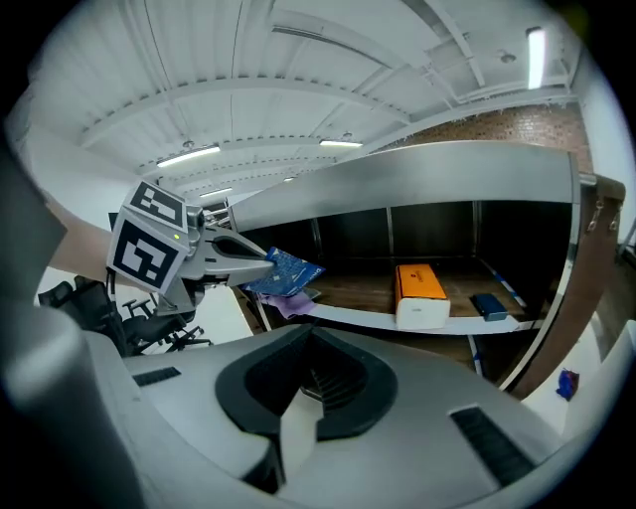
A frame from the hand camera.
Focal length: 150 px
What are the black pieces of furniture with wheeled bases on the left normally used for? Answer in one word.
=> Sitting
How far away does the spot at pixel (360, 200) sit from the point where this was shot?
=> 20.8 cm
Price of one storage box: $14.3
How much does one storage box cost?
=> One storage box costs $14.3.
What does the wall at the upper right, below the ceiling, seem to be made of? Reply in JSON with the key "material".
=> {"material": "brick"}
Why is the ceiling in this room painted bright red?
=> It isn't red; it's white.
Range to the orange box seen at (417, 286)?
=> 24.2 cm
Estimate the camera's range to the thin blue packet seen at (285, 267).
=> 23.8 cm
